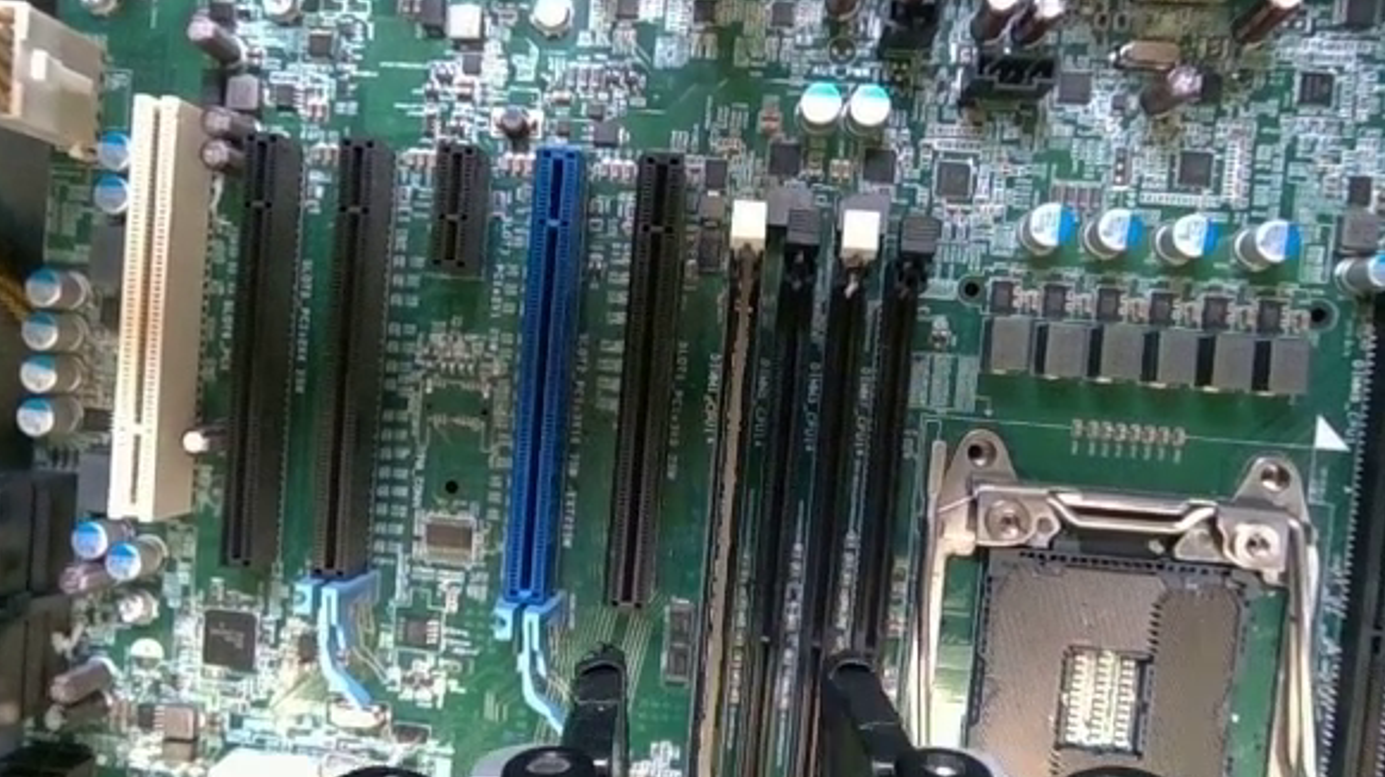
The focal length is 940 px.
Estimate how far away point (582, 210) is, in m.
0.19
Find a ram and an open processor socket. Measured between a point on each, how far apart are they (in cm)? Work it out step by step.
Ram: pixel (730, 487), depth ≈ 18.8 cm
Open processor socket: pixel (1112, 663), depth ≈ 18.4 cm
Offset across the image ≈ 8.3 cm
Depth offset = 18.8 - 18.4 = 0.4 cm
Straight-line distance = √(offset across the image² + depth offset²) = √(8.3² + 0.4²) = 8.3 cm
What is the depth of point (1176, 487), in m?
0.18
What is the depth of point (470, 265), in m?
0.19
